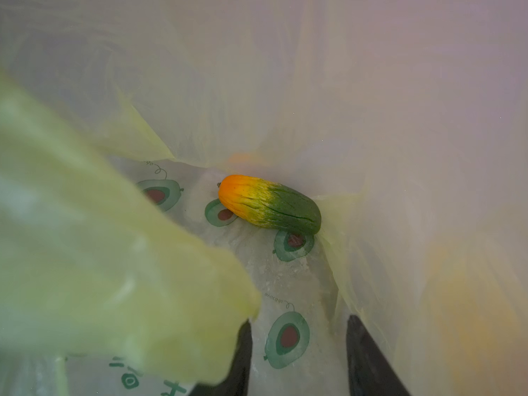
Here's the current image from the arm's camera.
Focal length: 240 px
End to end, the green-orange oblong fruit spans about 0.117 m.
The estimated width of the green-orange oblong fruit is 0.047 m.
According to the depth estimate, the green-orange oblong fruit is 0.252 m from the camera.
